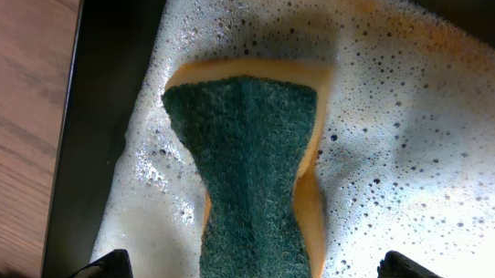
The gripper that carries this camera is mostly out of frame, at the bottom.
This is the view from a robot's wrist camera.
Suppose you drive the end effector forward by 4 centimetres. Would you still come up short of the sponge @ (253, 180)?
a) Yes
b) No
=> b
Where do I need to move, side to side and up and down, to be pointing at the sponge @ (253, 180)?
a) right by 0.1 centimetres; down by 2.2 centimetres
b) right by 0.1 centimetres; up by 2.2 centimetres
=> b
